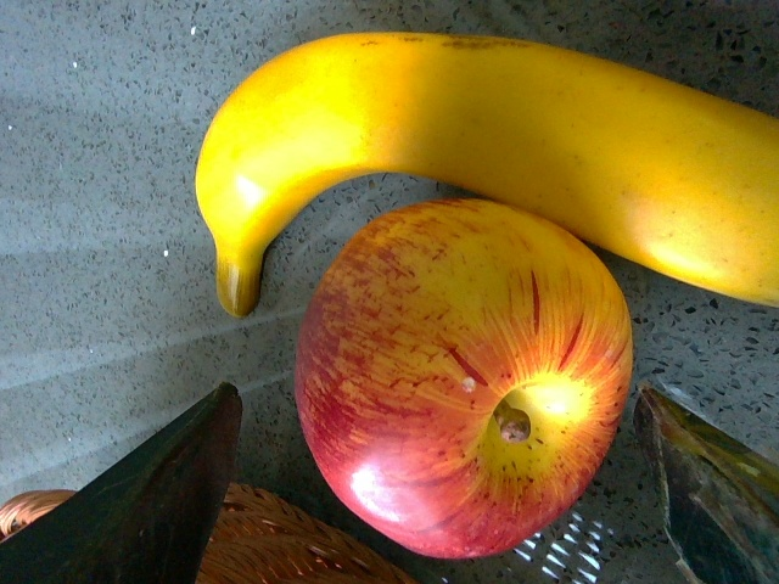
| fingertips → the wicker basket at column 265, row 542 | 93 mm |
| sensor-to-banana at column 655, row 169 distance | 92 mm |
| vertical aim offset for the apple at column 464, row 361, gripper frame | up: 21 mm |
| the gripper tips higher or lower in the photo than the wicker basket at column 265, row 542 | higher |
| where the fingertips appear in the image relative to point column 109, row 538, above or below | above |
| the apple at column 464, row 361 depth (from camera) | 78 mm |
